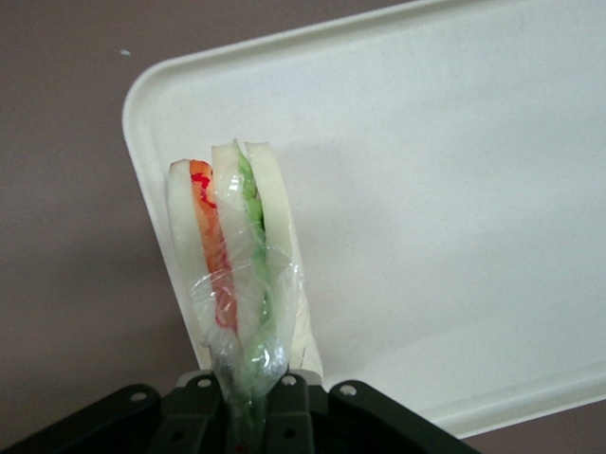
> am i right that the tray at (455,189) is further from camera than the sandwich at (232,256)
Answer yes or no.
yes
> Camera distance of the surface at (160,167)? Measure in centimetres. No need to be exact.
21 cm
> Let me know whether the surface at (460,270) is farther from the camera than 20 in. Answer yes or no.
no
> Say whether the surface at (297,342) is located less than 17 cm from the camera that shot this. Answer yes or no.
yes
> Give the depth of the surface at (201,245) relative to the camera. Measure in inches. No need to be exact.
5 in
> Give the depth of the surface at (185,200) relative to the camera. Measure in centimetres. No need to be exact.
13 cm
